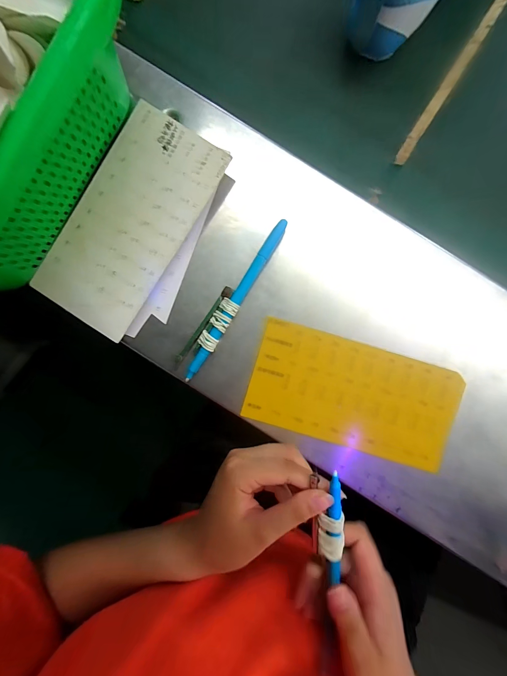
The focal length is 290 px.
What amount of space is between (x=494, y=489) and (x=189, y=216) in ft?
1.259

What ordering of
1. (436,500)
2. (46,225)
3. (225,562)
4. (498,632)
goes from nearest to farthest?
(225,562), (46,225), (436,500), (498,632)

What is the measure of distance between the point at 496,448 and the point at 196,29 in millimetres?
522

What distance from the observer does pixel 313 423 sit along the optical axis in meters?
0.278

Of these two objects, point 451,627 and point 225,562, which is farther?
point 451,627

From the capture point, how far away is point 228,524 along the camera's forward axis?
8.32 inches

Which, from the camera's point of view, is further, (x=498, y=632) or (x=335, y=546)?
(x=498, y=632)

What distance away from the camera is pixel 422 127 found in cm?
29.4

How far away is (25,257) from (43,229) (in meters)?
0.027

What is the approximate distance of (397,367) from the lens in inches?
10.97

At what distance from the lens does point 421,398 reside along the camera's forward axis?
0.277m

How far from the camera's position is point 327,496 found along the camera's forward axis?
206 millimetres

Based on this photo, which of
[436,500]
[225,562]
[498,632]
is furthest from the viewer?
[498,632]

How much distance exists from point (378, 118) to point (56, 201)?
313 mm

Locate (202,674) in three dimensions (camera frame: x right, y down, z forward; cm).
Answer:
(-3.2, 20.9, 18.3)

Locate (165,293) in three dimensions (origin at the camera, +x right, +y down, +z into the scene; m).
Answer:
(-0.083, -0.042, 0.277)

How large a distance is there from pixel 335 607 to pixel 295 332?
20.3 centimetres

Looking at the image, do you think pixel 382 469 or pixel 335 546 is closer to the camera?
pixel 335 546

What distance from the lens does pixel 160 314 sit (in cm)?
28.0

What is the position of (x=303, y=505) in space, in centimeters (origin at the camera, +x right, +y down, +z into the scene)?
(3.5, 11.7, 20.6)

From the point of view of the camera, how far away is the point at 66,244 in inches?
10.54

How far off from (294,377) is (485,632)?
608mm

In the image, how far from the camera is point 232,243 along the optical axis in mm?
276
